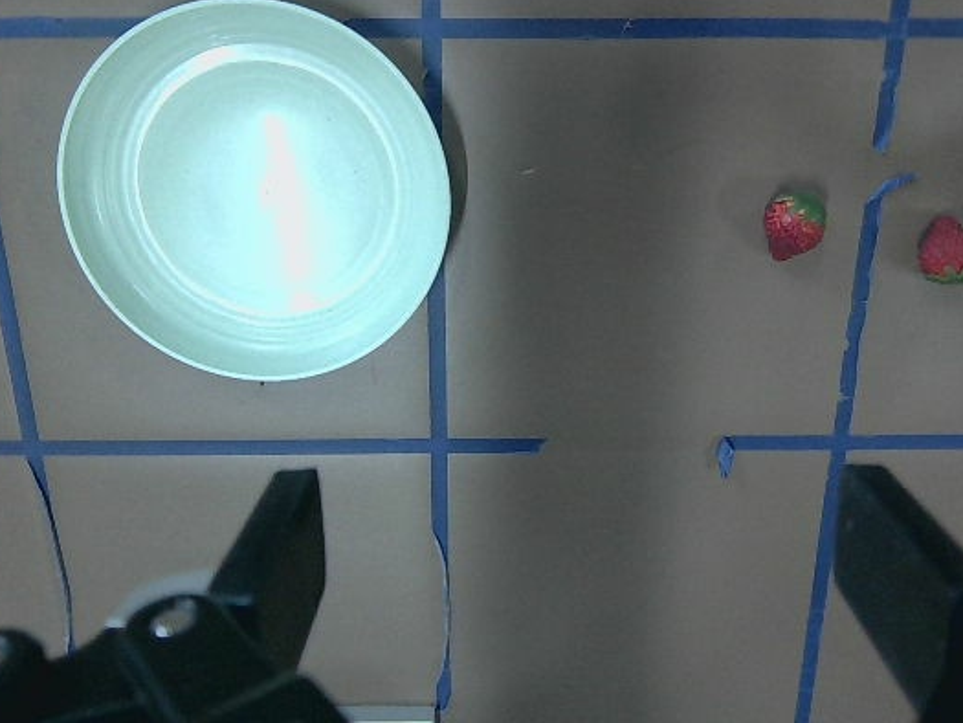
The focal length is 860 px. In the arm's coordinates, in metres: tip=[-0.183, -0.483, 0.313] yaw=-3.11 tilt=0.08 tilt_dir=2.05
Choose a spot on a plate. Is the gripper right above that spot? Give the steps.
Plate: pixel (254, 171)
Where the gripper would land: (528, 189)
Error right in the picture ≈ -0.145 m
Error up in the picture ≈ 0.014 m
Picture right, in the arm's axes = (cos(yaw), sin(yaw)) = (cos(-3.11), sin(-3.11)) = (-1.000, -0.032)
Picture up, in the arm's axes = (-sin(yaw), cos(yaw)) = (0.032, -1.000)
Move = error right × picture right + error up × picture up = -0.145 × (-1.000, -0.032) + 0.014 × (0.032, -1.000) = (0.145, -0.009) m
New position = tip + move = (-0.183, -0.483) + (0.145, -0.009) = (-0.038, -0.492) m
Length of the move = √(0.145² + (-0.009)²) = 0.145 m
Lined up (within 0.02 m)? 0.145 ≥ 0.02, so no
